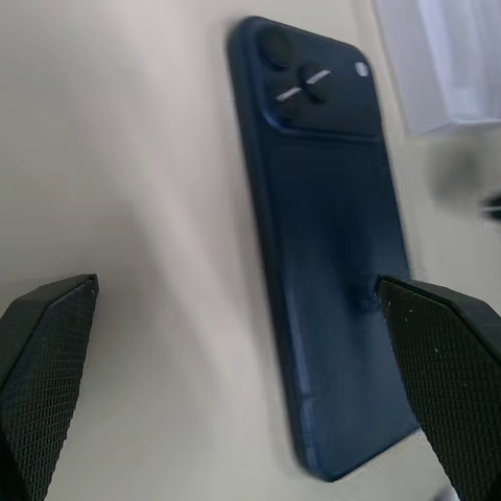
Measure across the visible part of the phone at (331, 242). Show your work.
Real size: about 15.7 cm
Endpoints: (295, 29), (368, 460)
Size in the image = sqrt((368 - 295)^2 + (460 - 29)^2) = 437 px
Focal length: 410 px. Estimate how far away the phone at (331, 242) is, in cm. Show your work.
Distance from the camera = focal length * real size / size in the image = 410 * 15.7 / 437 = 14.7 cm
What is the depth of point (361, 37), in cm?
19.1
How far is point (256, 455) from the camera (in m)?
0.130
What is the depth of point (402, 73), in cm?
20.1
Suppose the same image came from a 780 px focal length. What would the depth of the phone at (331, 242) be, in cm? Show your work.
Distance from the camera = focal length * real size / size in the image = 780 * 15.7 / 437 = 28.0 cm
